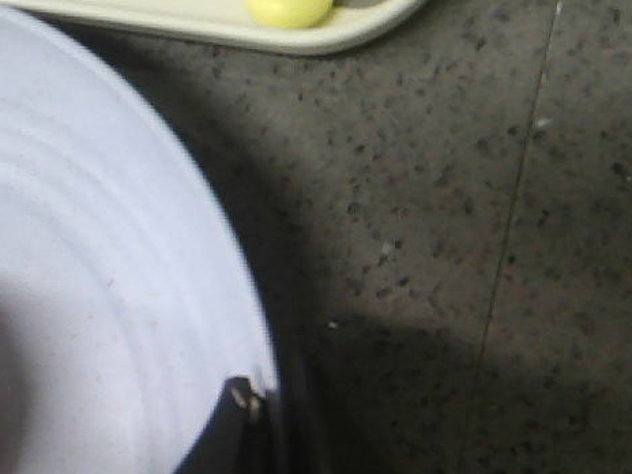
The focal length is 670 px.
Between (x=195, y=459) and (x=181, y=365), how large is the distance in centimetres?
5.5

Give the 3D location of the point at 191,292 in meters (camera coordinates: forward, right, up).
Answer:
(0.137, -0.026, -0.011)

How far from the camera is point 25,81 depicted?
0.148 m

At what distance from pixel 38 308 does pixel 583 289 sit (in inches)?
4.70

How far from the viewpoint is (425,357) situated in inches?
5.56

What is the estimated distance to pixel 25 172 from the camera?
15.7 centimetres

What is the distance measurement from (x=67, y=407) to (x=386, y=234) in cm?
8.2

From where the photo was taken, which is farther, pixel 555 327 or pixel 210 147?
pixel 210 147

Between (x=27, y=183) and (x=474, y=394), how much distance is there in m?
0.112

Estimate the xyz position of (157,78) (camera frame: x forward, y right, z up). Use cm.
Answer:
(16.5, -3.9, 3.9)

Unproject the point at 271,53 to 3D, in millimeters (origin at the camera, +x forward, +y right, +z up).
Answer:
(160, -11, 44)

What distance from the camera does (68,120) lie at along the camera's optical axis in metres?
0.147

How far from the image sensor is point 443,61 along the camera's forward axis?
15.2 cm

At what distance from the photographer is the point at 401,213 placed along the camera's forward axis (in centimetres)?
14.8

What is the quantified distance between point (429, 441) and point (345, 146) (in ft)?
0.216

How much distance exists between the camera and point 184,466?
84 millimetres

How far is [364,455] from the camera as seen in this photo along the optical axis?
0.284 feet

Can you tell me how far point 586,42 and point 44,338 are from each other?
0.136 m

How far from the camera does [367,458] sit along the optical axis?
8.6 centimetres
